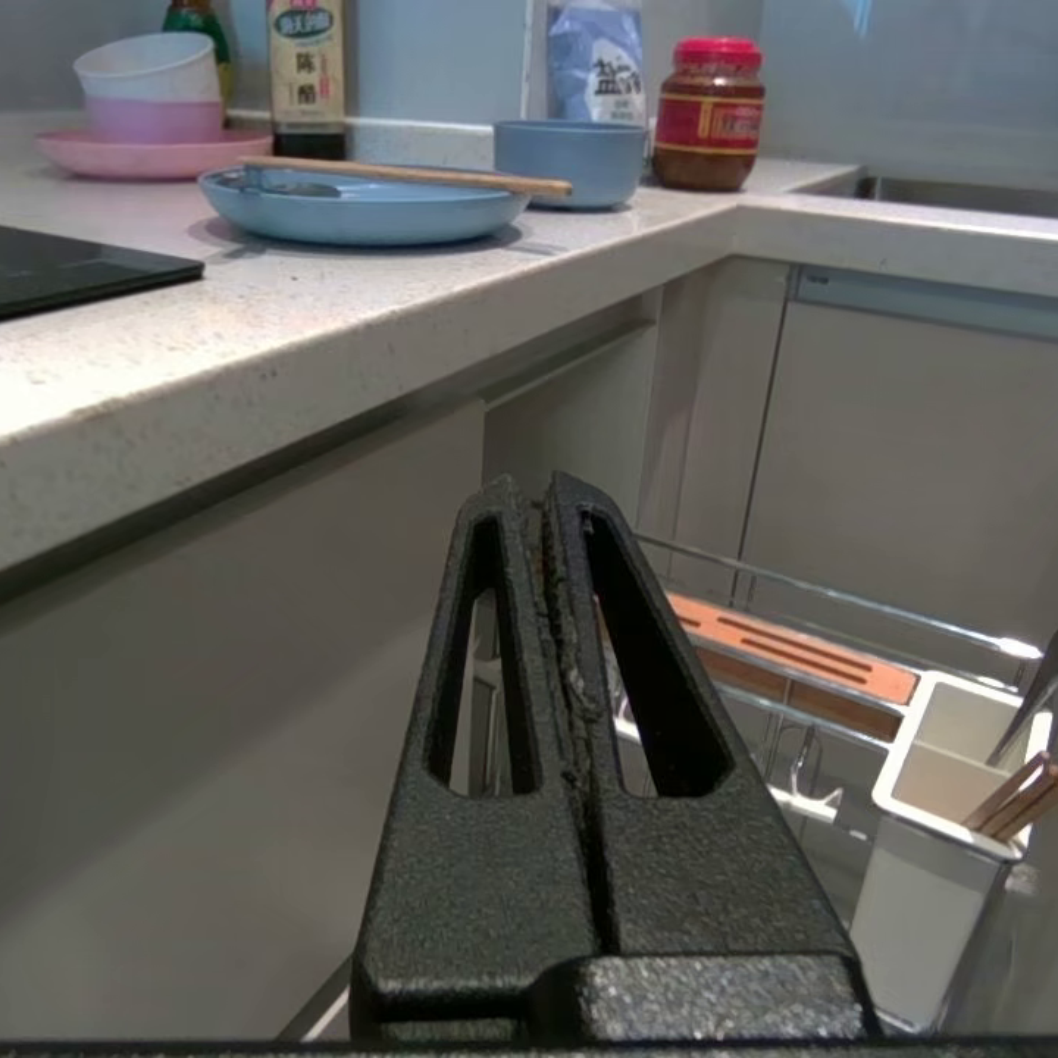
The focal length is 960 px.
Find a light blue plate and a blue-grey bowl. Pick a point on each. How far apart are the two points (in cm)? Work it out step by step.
Light blue plate: at (385, 215), depth ≈ 49.9 cm
Blue-grey bowl: at (588, 152), depth ≈ 65.4 cm
Offset in the image plane ≈ 16.2 cm
Depth offset = 65.4 - 49.9 = 15.5 cm
Straight-line distance = √(offset in the image plane² + depth offset²) = √(16.2² + 15.5²) = 22.4 cm
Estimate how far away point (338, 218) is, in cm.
49.8
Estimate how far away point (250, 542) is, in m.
0.407
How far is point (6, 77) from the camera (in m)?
0.830
